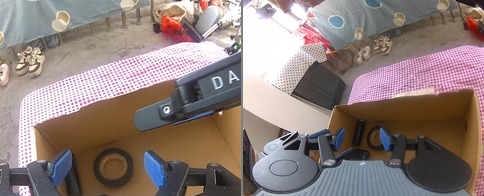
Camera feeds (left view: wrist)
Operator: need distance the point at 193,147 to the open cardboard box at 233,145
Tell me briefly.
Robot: ~71 mm
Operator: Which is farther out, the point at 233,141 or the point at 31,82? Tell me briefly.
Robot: Farther: the point at 31,82
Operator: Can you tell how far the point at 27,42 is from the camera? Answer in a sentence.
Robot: I'd say 1219 mm.
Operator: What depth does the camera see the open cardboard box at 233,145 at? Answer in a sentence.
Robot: The depth is 243 mm.
